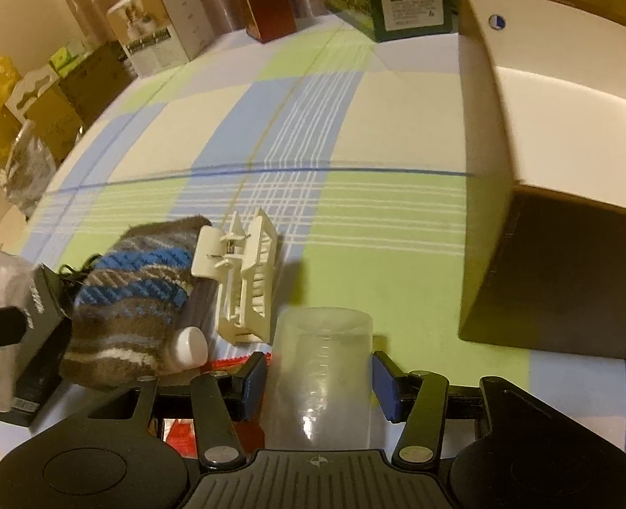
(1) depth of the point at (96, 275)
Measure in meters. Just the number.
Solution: 0.20
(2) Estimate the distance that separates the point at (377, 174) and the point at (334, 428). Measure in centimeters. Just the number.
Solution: 19
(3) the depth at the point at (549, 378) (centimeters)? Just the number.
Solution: 14
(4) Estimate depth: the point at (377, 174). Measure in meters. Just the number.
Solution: 0.25
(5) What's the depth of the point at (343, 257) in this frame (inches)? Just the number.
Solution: 8
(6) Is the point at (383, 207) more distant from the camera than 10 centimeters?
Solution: yes
